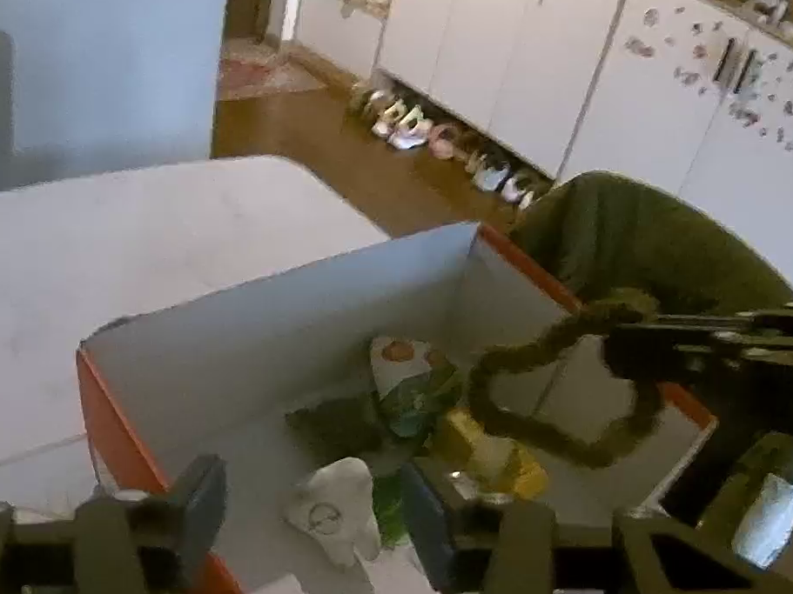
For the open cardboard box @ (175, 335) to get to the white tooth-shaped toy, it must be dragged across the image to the right.
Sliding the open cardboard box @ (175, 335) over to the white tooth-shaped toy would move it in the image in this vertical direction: down.
